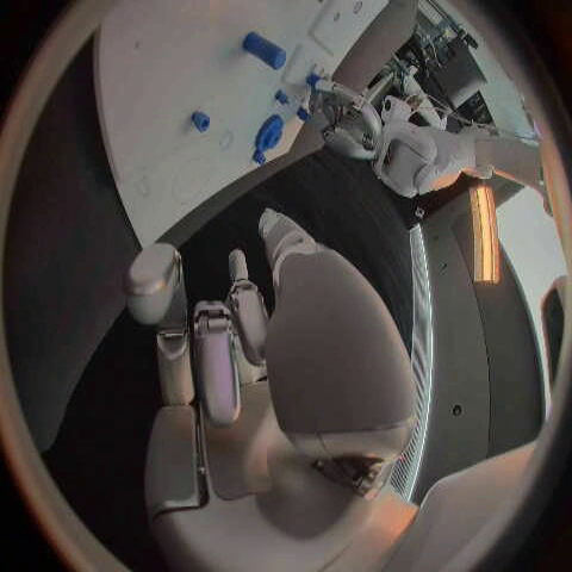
how much further back is the spot at (256,154) compared to the spot at (198,172)
Report lengths in centimetres. No need to be exact. Digits only.

8

Find the distance between the spot at (250,126) and the camera. Report lengths in centimetres. No need to be exact. Digits only.

19

how far away is the spot at (182,204) from the spot at (256,154)
Report lengths in centimetres. No need to be exact. Digits only.

15

Measure the straight-line distance from the spot at (250,126) to the spot at (159,134). Report lengths in centimetres. No need to be exact. Digits only.

15

closer one? the spot at (182,204) / the spot at (159,134)

spot at (159,134)

